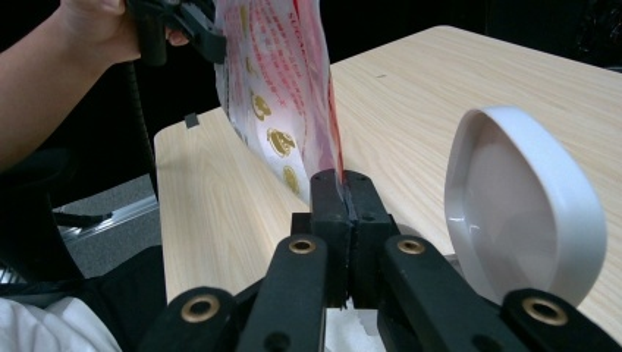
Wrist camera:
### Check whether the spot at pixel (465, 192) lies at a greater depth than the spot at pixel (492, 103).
No.

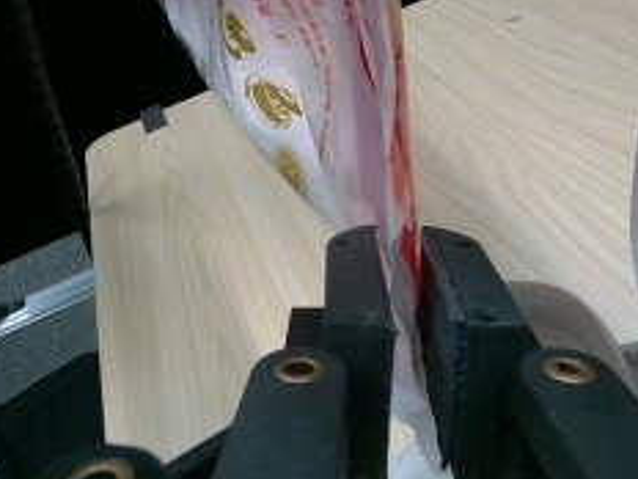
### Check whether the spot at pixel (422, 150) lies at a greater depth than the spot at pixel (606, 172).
Yes.

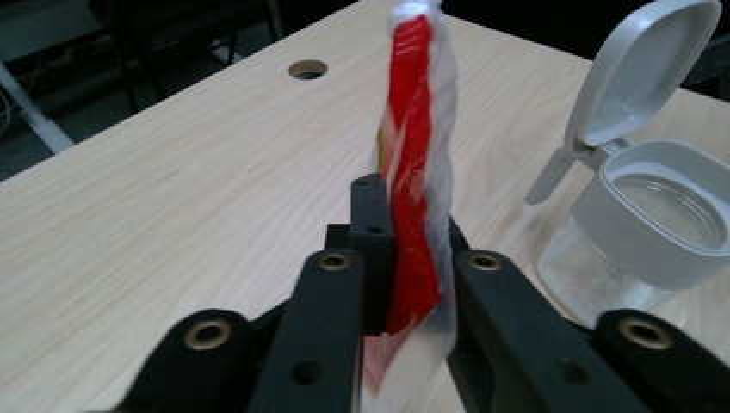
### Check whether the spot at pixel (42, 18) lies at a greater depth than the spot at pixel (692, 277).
Yes.

